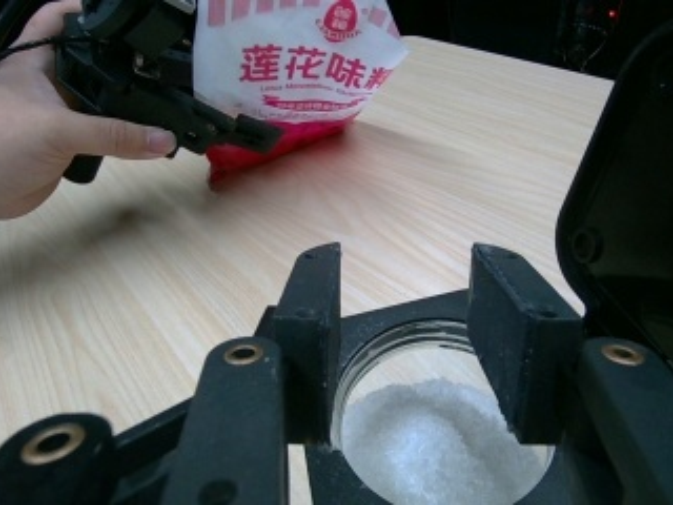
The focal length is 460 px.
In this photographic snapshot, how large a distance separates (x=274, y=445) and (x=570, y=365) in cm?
4.9

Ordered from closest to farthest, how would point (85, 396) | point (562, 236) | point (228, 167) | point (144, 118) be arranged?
point (562, 236) < point (85, 396) < point (144, 118) < point (228, 167)

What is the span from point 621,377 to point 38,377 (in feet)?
0.903

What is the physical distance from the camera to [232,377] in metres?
0.064

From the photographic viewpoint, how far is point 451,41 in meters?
1.468

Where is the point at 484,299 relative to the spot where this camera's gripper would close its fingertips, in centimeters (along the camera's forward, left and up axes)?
(-1.9, -1.4, -0.3)

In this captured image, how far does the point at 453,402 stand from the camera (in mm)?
158

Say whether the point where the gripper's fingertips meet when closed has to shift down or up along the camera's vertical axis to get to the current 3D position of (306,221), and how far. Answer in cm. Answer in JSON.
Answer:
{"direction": "up", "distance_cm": 2.8}

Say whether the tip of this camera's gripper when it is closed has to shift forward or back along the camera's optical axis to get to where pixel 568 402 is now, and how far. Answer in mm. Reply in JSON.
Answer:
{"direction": "back", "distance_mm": 41}

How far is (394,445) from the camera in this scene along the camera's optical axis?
140 millimetres

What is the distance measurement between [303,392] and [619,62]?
6.685 feet

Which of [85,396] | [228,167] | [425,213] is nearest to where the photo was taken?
[85,396]

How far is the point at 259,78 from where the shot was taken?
288mm

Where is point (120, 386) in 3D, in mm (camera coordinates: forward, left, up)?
(238, 108, -68)

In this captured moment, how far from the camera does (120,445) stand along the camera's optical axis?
6.2 centimetres

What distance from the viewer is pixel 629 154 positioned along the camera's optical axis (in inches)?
4.30

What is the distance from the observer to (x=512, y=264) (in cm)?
9.1

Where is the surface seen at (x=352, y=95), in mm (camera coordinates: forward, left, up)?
(335, -12, 115)

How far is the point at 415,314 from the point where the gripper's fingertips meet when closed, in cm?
3.5

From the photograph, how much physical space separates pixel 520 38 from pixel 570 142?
3.978 ft

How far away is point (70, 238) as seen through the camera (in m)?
0.344

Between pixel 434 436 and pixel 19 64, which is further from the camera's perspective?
pixel 19 64

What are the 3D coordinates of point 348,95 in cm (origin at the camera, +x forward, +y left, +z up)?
(33.3, -0.9, 11.4)

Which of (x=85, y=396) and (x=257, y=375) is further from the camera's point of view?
(x=85, y=396)

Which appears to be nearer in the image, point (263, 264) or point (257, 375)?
point (257, 375)

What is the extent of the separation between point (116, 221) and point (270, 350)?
1.066ft

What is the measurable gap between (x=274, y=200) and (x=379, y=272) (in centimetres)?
11.5
